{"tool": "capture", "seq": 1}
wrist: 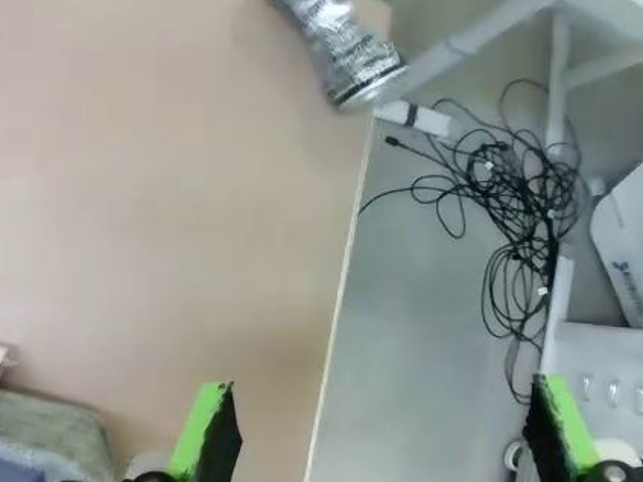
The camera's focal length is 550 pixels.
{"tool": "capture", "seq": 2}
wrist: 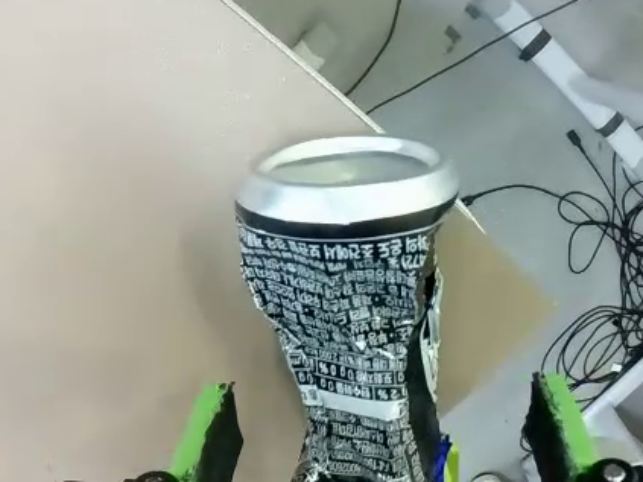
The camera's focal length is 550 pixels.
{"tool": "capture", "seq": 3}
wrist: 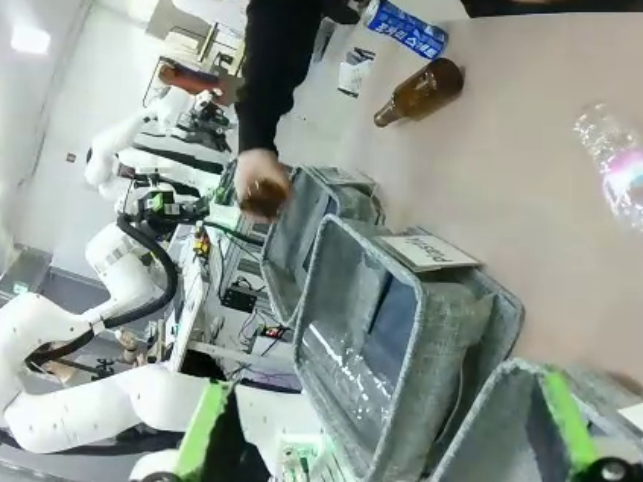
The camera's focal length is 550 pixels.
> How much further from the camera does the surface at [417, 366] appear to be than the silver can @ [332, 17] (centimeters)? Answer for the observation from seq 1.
99.5 centimeters.
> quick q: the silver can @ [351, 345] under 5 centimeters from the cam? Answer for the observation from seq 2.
No.
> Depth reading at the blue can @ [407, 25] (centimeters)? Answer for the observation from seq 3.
77.5 centimeters.
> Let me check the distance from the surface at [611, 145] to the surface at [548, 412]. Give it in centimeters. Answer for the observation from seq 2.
104.8 centimeters.
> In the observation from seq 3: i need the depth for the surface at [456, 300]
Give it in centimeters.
47.1 centimeters.
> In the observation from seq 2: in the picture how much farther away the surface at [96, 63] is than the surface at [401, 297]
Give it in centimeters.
2.9 centimeters.
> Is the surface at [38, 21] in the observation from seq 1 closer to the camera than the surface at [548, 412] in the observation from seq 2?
No.
